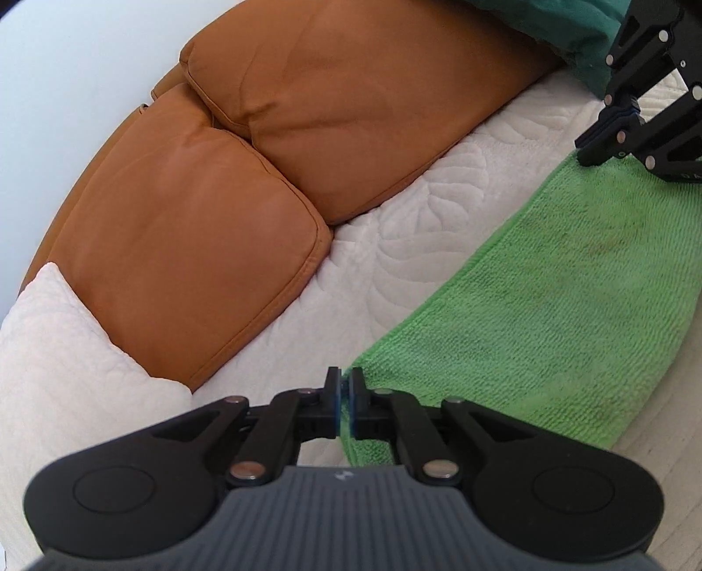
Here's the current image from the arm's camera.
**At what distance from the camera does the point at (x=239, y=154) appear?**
361 mm

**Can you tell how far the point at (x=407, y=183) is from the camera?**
334 mm

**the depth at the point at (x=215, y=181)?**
339 mm

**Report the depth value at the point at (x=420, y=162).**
327 mm

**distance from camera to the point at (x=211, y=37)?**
335 mm

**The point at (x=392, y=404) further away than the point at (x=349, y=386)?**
no

